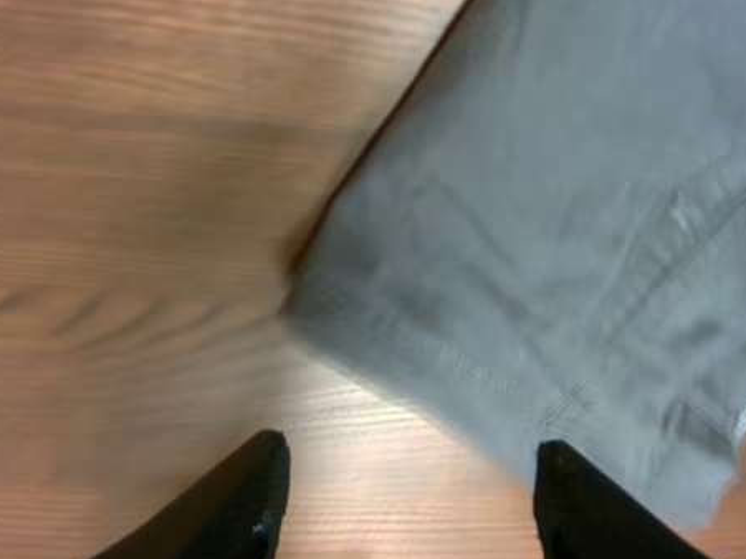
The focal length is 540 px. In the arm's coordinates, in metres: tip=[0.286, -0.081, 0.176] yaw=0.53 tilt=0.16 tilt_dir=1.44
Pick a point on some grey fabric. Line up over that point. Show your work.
Grey fabric: pixel (588, 270)
Going straight down, the gripper lands at: (378, 219)
Error right in the picture ≈ 0.110 m
Error up in the picture ≈ -0.028 m
Picture right, in the arm's axes = (cos(yaw), sin(yaw)) = (cos(0.53), sin(0.53)) = (0.863, 0.506)
Picture up, in the arm's axes = (-sin(yaw), cos(yaw)) = (-0.506, 0.863)
Move = error right × picture right + error up × picture up = 0.110 × (0.863, 0.506) + (-0.028) × (-0.506, 0.863) = (0.109, 0.031) m
Goal = tip + move = (0.286, -0.081) + (0.109, 0.031) = (0.395, -0.050) m
Distance to move = √(0.109² + 0.031²) = 0.113 m
Lined up before moving (within 0.02 m)? 0.113 ≥ 0.02, so no
